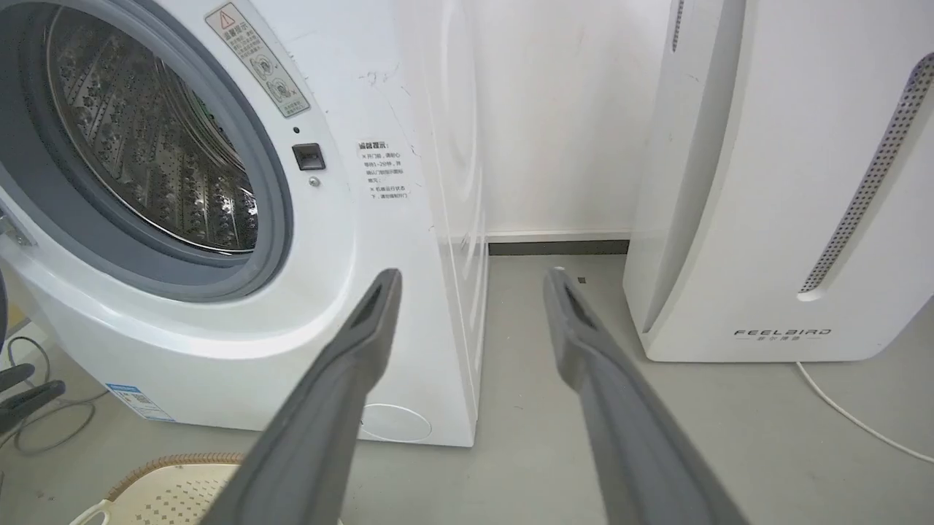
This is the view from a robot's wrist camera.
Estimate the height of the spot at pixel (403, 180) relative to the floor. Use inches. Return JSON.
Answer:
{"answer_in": 18.4}
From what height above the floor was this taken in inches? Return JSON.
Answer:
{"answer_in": 23.0}
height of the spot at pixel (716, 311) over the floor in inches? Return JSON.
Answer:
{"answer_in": 6.1}
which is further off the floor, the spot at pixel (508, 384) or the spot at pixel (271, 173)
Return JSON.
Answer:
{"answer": "spot at pixel (271, 173)"}
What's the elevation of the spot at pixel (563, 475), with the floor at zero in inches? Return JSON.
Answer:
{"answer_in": 0.0}
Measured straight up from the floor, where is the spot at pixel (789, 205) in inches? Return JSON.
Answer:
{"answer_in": 13.5}
